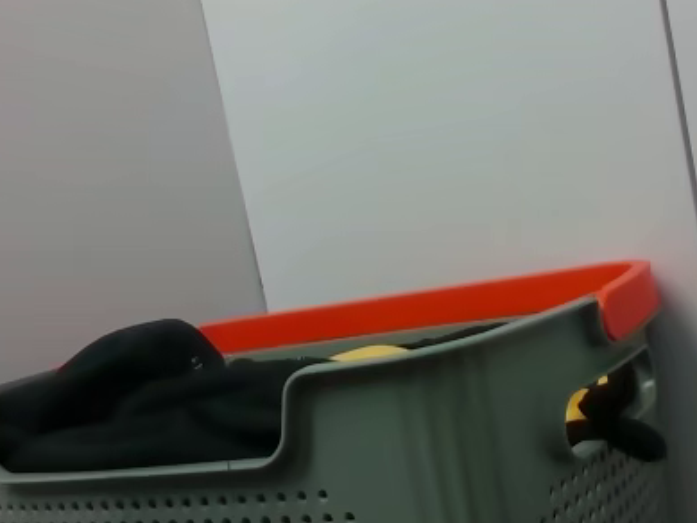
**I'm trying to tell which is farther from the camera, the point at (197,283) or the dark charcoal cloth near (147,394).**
the point at (197,283)

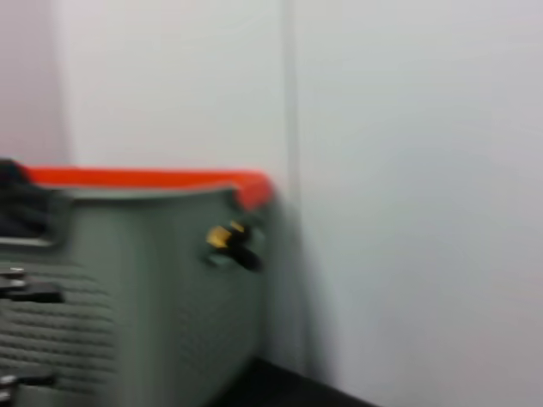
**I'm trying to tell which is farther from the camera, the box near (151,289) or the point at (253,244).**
the point at (253,244)

